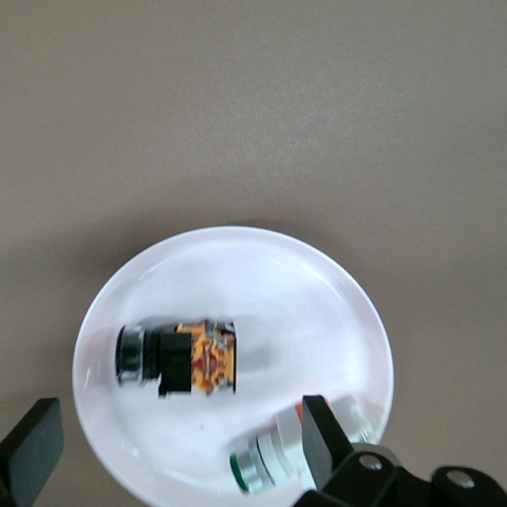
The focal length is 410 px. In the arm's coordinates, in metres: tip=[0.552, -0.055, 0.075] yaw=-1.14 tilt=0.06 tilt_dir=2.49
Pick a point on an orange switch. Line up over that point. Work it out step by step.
Orange switch: pixel (180, 360)
Where the gripper would land: (194, 345)
Offset right in the picture: about -0.007 m
Offset up in the picture: about -0.008 m
Picture right, in the arm's axes = (cos(yaw), sin(yaw)) = (cos(-1.14), sin(-1.14)) = (0.418, -0.909)
Picture up, in the arm's axes = (-sin(yaw), cos(yaw)) = (0.909, 0.418)
Move = offset right * picture right + offset up * picture up = -0.007 * (0.418, -0.909) + (-0.008) * (0.909, 0.418) = (-0.010, 0.003) m
Target = tip + move = (0.552, -0.055) + (-0.010, 0.003) = (0.542, -0.052) m
Length of the move = sqrt((-0.010)^2 + 0.003^2) = 0.010 m
Already lined up (within 0.02 m)? 0.010 < 0.02, so yes
